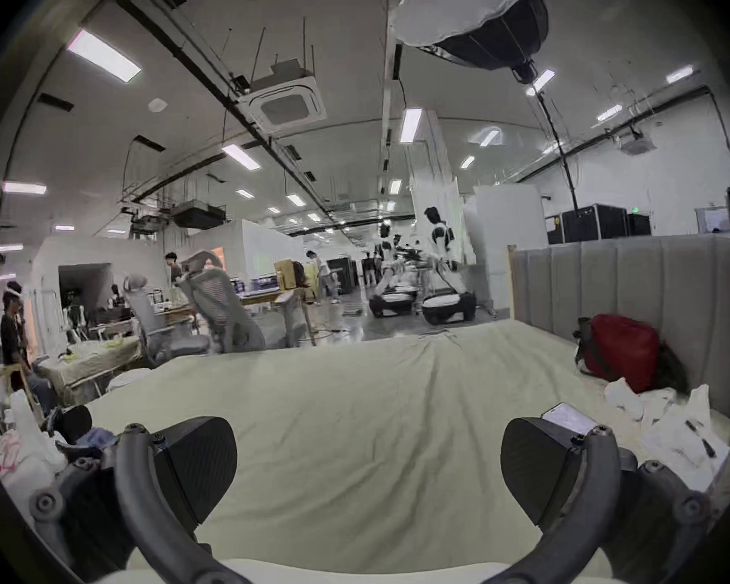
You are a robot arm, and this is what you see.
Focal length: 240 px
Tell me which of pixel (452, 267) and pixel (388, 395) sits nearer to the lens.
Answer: Pixel (388, 395).
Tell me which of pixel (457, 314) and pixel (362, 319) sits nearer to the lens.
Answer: Pixel (457, 314).
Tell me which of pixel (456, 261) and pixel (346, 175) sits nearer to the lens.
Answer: Pixel (456, 261).
